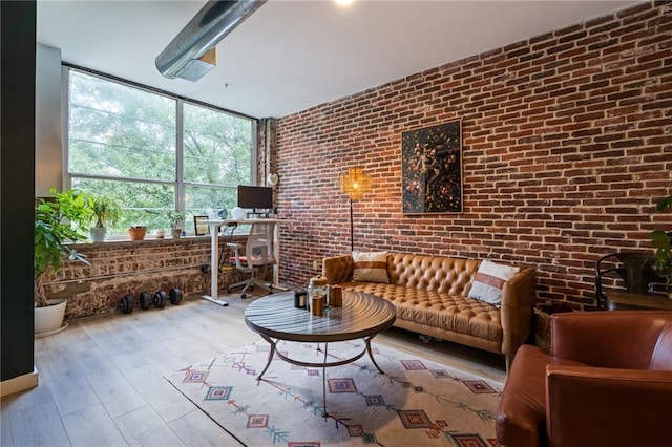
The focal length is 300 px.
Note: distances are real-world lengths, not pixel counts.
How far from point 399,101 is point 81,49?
143 inches

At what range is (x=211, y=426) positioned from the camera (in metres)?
1.76

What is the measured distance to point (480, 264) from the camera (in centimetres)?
308

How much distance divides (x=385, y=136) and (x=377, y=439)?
3.34 metres

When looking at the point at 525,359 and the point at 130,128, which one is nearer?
the point at 525,359

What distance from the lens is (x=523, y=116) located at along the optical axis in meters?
2.99

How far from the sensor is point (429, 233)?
3.63 metres

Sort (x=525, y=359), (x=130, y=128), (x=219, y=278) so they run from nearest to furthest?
(x=525, y=359) → (x=130, y=128) → (x=219, y=278)

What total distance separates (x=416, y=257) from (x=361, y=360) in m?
1.43

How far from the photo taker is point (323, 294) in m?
2.21

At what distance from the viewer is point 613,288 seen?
8.43 feet

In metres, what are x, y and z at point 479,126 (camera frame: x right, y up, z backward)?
(1.54, 1.04, -3.26)

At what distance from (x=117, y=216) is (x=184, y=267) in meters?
1.14

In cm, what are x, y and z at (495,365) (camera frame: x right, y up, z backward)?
(133, -119, -254)

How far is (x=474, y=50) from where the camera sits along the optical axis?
3201 millimetres

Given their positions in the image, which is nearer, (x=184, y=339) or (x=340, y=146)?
(x=184, y=339)

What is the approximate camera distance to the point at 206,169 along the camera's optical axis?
4.95 meters

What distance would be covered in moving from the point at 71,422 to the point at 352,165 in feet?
12.3

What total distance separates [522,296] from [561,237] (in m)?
0.84

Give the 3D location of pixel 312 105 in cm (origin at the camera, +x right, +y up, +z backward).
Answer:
(-38, 190, -488)

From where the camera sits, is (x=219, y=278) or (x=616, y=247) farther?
(x=219, y=278)

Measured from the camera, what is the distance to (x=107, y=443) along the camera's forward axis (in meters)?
1.62

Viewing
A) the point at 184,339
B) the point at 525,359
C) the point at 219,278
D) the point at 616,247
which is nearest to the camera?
the point at 525,359
